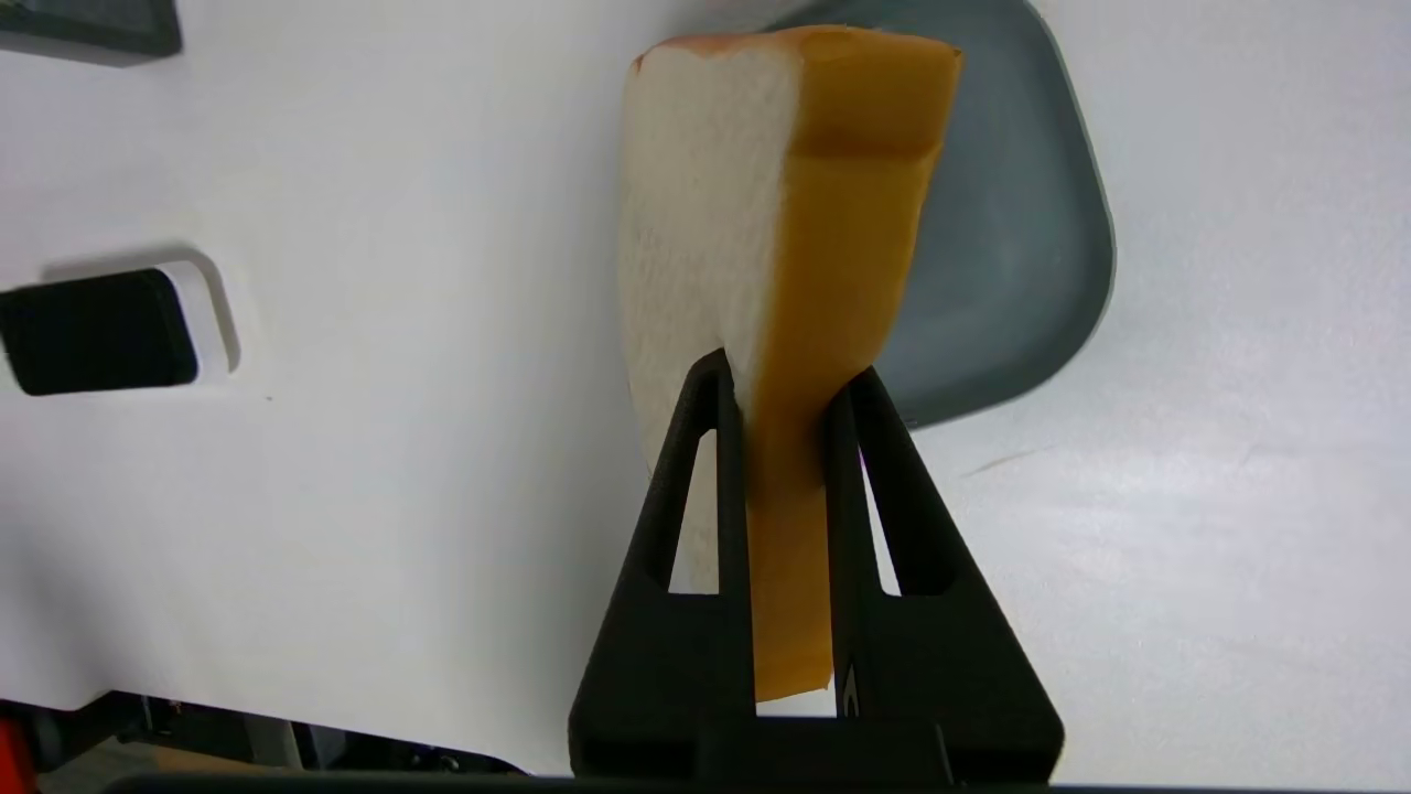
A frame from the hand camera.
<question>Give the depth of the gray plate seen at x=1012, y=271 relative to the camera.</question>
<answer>235 mm</answer>
